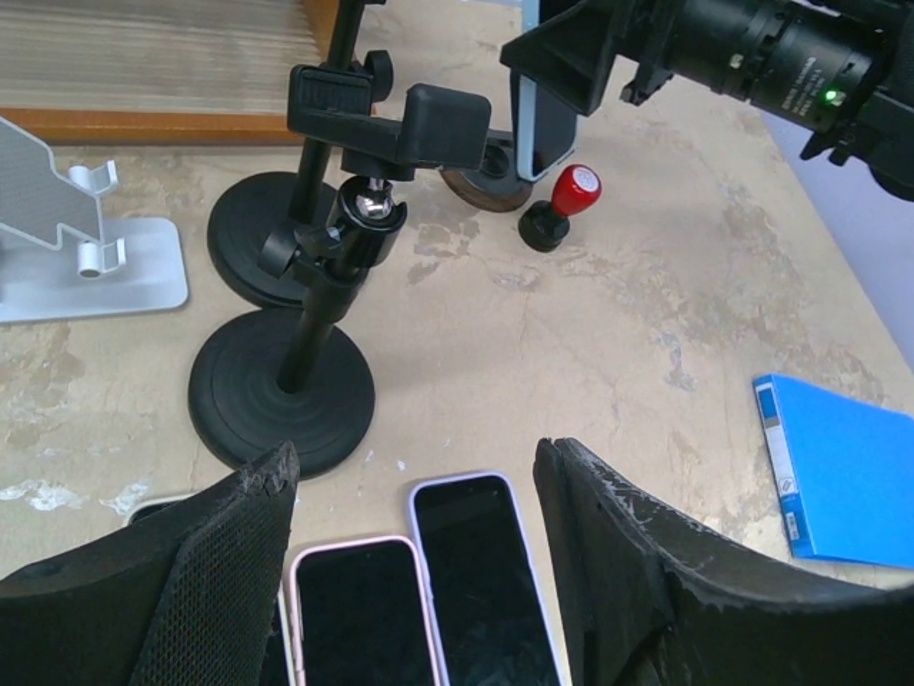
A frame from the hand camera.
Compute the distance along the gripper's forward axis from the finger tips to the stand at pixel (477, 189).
approximately 0.365 m
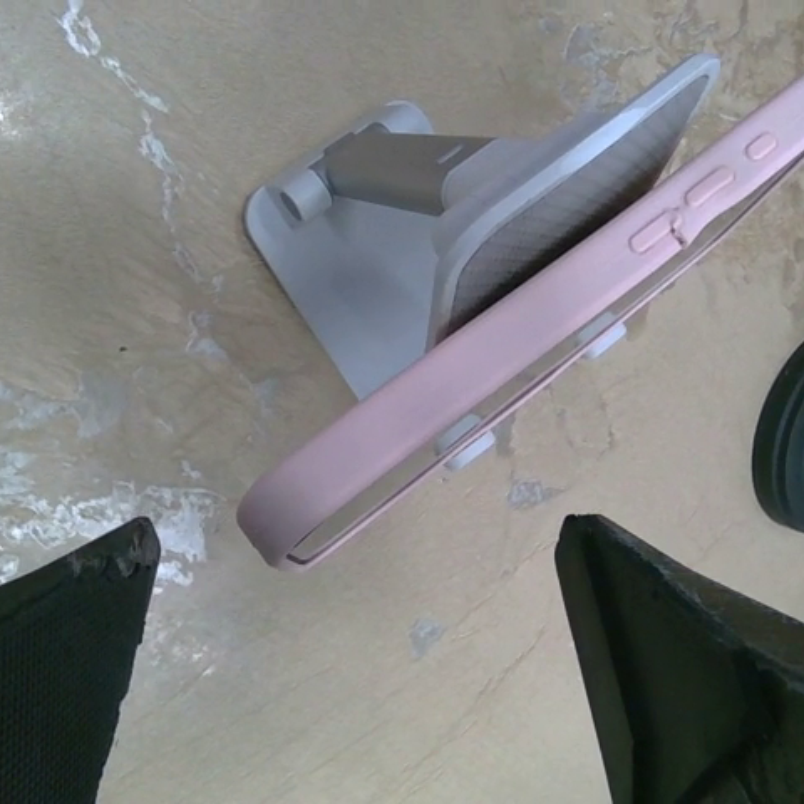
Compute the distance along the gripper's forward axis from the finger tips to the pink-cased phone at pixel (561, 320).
approximately 0.010 m
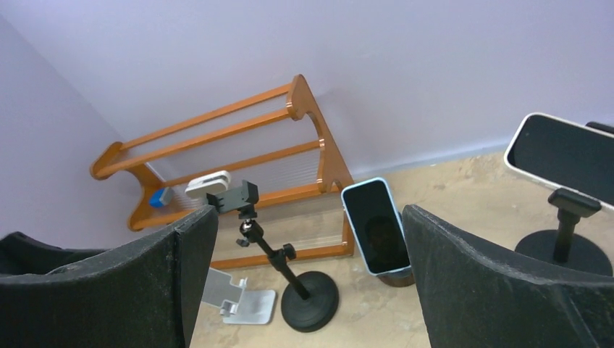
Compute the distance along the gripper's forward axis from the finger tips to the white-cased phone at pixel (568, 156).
approximately 0.123 m
